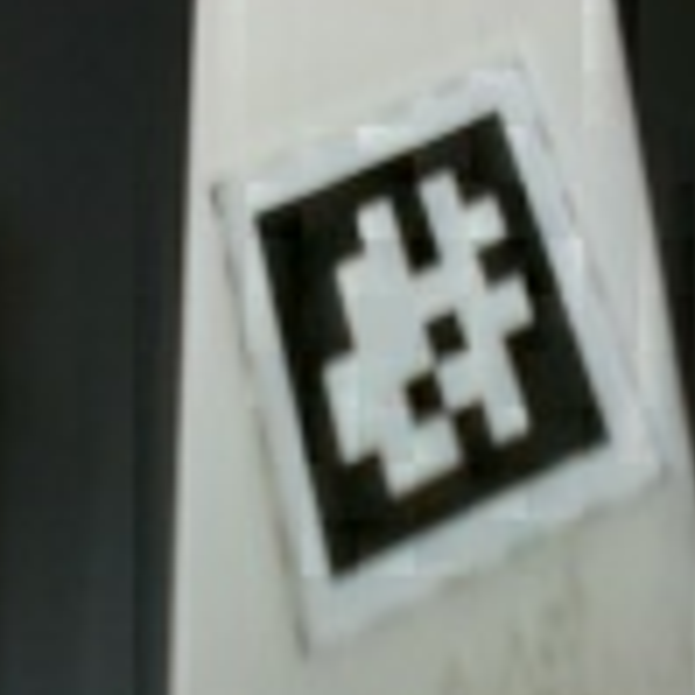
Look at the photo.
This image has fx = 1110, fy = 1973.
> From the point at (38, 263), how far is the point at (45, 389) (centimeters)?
1.4 centimeters
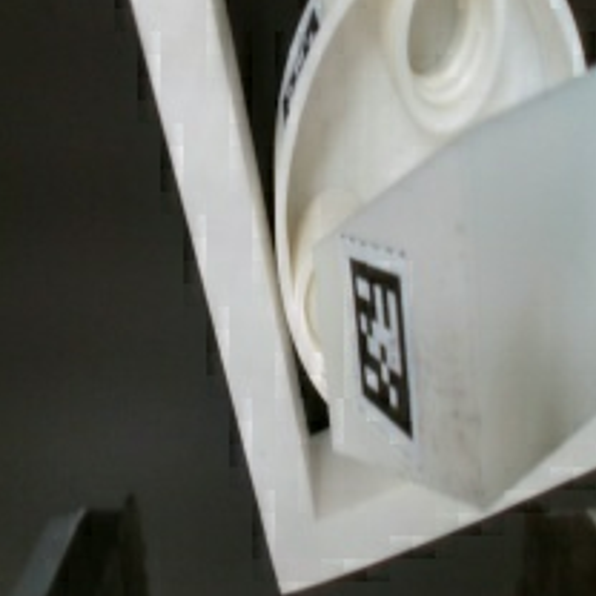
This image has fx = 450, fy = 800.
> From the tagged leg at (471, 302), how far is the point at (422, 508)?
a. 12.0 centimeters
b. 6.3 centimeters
a. 12.0 centimeters
